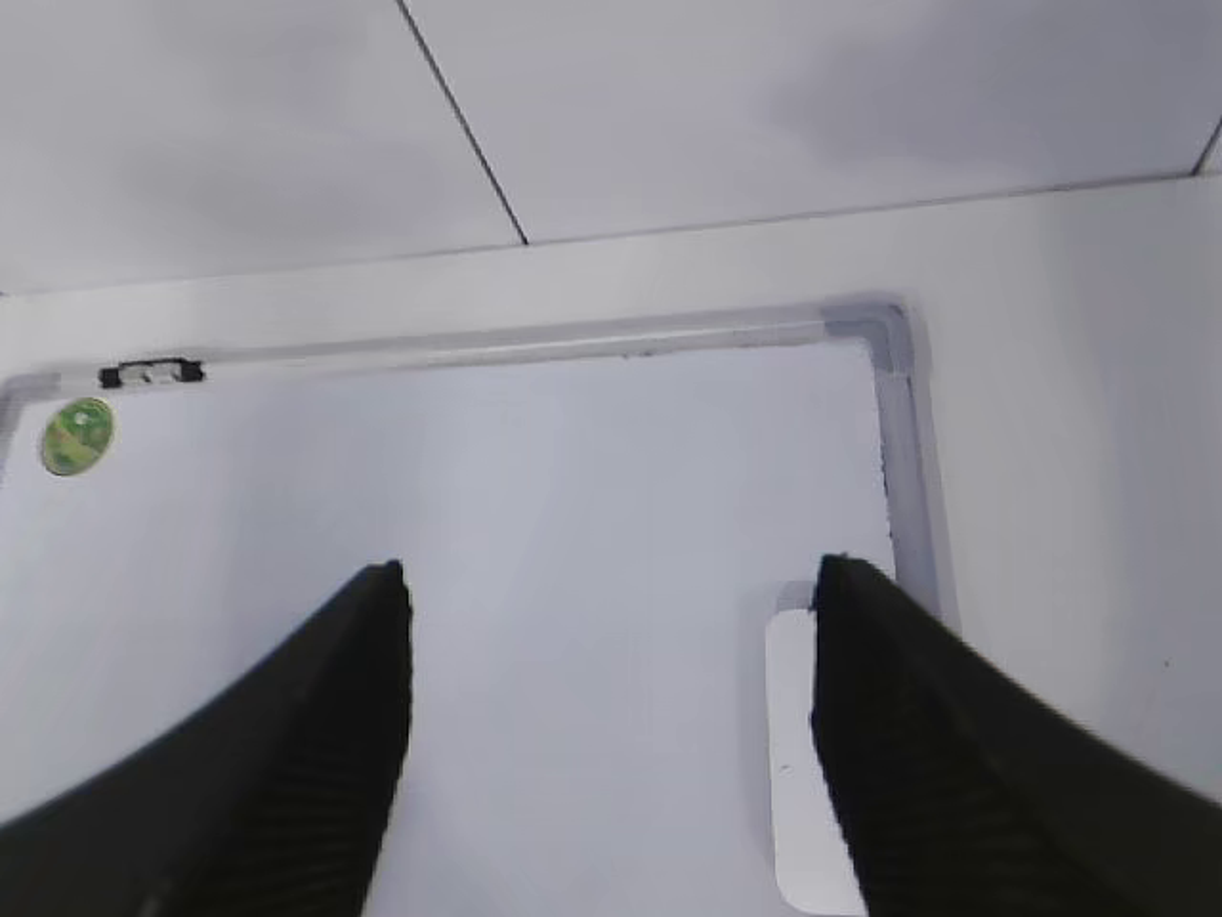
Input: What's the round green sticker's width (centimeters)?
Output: approx. 5.5 cm
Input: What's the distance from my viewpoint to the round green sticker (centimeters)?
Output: approx. 62.9 cm
